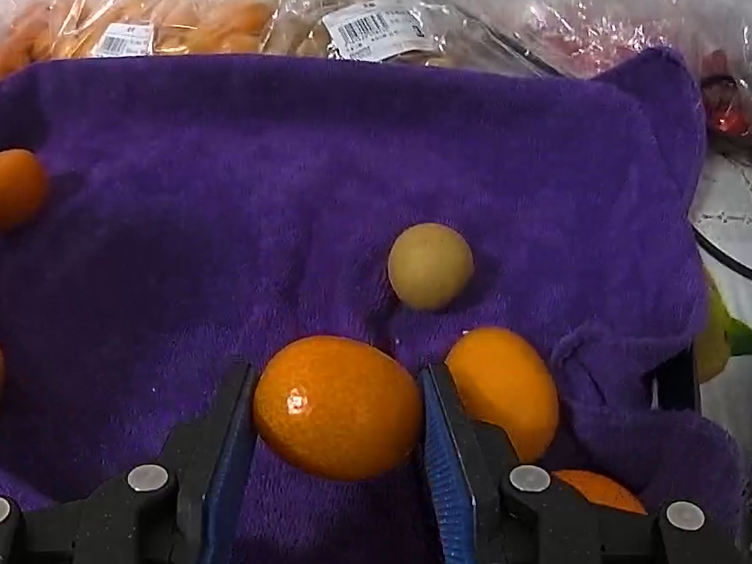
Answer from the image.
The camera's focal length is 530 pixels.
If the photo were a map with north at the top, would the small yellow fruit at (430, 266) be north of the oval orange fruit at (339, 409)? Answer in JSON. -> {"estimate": "yes"}
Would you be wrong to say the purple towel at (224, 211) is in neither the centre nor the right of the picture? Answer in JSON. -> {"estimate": "no"}
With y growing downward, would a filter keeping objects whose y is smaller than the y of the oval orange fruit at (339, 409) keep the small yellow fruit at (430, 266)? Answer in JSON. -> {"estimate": "yes"}
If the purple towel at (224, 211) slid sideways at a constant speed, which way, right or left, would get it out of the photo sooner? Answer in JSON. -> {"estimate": "left"}
